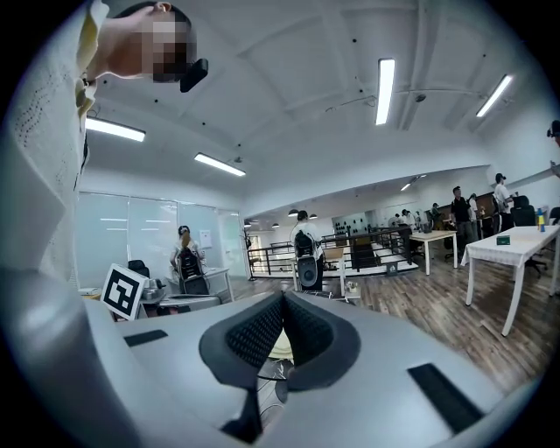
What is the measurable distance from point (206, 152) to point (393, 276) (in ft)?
18.436

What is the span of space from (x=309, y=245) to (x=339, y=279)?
6.089 ft

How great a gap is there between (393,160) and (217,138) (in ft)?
14.816

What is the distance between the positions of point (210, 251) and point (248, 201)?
7.186ft

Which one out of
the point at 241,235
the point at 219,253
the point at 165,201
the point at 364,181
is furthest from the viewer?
the point at 241,235

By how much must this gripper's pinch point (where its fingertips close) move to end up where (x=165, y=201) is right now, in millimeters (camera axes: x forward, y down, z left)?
(2403, -677, 2776)

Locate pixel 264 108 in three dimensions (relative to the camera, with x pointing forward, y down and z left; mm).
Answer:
(2279, -2600, 378)

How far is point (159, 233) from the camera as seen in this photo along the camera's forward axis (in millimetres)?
2331

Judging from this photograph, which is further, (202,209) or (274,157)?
(274,157)

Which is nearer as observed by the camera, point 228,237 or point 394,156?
point 394,156

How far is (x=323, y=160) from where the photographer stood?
3.414 m

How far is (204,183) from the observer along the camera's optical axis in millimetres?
3440

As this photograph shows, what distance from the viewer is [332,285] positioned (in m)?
2.896

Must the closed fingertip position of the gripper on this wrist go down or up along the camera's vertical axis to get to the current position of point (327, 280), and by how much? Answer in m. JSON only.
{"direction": "down", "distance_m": 1.374}

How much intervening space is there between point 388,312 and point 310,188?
330.7cm

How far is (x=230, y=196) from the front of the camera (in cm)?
420.8

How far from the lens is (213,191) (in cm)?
367.8

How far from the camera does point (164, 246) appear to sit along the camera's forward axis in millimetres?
2379

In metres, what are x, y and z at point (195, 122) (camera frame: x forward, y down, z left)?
(2.122, -2.314, 1.906)

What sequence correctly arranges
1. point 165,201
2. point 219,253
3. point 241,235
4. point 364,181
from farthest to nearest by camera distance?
point 241,235 → point 219,253 → point 364,181 → point 165,201

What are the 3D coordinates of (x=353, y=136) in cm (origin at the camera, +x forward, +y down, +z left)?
(299.2, -259.3, -203.2)

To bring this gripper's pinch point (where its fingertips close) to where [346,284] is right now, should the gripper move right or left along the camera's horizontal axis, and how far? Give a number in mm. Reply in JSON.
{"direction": "right", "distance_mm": 1335}

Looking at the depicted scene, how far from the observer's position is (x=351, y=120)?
2525 mm

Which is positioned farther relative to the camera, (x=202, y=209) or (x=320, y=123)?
(x=202, y=209)

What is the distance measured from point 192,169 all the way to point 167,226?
1.746 meters

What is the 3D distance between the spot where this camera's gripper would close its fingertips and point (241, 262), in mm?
4553

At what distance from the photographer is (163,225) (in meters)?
2.416
